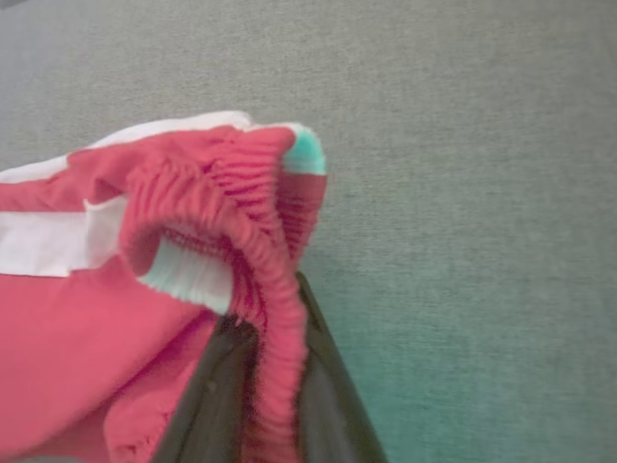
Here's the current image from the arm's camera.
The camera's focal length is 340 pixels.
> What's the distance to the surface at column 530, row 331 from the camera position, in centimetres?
14.3 centimeters
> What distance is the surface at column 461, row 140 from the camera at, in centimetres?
17.0 centimeters
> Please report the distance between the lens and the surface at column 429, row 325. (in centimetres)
14.7 centimeters
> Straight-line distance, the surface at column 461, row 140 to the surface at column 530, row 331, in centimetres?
8.8 centimeters
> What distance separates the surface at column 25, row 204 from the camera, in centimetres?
18.0 centimeters
